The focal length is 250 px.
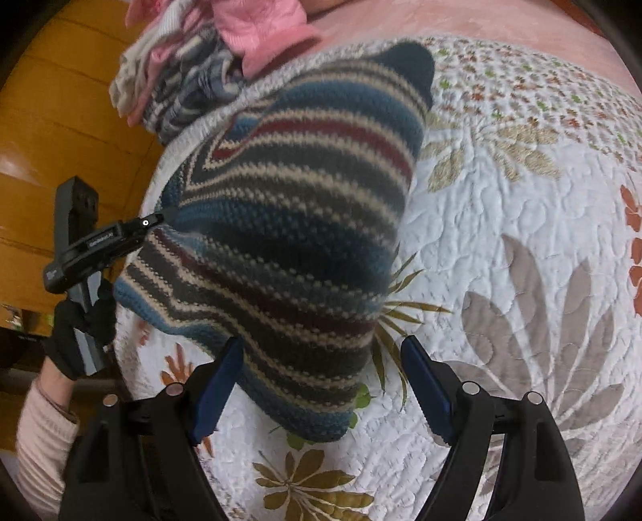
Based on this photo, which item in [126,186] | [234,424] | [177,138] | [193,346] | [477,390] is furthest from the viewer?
[126,186]

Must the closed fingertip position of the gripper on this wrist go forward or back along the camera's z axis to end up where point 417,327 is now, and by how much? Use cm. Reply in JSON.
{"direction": "forward", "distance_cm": 2.2}

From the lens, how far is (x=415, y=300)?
15.6cm

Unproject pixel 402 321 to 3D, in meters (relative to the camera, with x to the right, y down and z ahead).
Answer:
(0.055, 0.033, 0.157)

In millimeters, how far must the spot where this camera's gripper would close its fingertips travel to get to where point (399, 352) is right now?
59

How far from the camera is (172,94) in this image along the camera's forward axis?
368 millimetres

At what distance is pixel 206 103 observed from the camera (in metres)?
0.369

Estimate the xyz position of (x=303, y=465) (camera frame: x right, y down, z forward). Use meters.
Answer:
(-0.016, 0.172, 0.170)

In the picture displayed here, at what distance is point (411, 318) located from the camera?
0.507 feet

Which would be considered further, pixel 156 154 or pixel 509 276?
pixel 156 154

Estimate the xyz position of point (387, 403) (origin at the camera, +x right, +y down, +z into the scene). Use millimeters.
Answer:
(46, 91, 150)

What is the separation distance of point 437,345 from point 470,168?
0.129 meters

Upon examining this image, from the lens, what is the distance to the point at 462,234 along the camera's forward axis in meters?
0.145

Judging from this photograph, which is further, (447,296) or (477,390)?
(447,296)

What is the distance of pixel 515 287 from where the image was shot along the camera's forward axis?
0.396ft

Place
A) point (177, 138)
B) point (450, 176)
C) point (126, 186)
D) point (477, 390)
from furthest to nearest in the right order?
point (126, 186) > point (177, 138) > point (450, 176) > point (477, 390)

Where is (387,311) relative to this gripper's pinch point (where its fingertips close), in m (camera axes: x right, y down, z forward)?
(0.044, -0.010, 0.035)

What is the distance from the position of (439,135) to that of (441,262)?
0.349 ft

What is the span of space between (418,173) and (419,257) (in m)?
0.066

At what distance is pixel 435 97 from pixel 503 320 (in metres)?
0.196

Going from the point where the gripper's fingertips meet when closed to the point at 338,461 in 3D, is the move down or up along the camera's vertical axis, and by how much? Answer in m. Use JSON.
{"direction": "down", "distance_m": 0.116}

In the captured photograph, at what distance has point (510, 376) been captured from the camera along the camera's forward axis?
0.107m

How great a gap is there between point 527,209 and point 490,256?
4.5 centimetres

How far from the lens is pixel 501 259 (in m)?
0.129

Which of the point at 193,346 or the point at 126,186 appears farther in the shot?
the point at 126,186

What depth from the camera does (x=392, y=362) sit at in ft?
0.506
